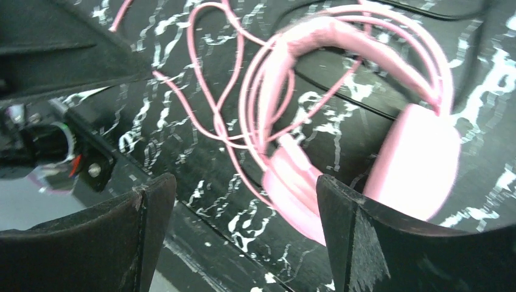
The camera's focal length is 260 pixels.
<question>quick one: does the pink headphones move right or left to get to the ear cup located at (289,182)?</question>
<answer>Left</answer>
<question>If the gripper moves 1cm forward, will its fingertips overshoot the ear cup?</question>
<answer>No</answer>
